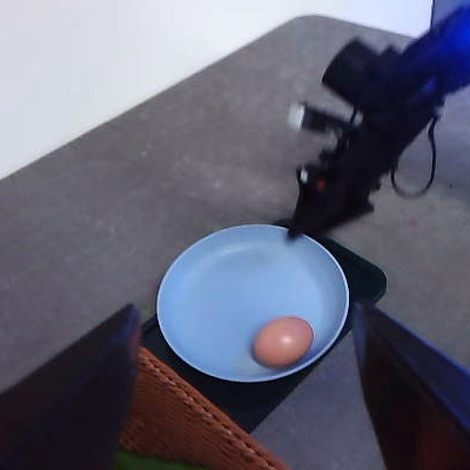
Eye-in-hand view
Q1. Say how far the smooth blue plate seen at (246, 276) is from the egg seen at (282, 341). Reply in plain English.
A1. The distance separating the smooth blue plate seen at (246, 276) and the egg seen at (282, 341) is roughly 12.4 cm.

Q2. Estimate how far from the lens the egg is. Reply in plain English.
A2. Looking through the camera, the egg is about 50.9 cm away.

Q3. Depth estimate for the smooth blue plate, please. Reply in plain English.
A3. In this image, the depth of the smooth blue plate is roughly 62.0 cm.

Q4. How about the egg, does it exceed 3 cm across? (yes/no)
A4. yes

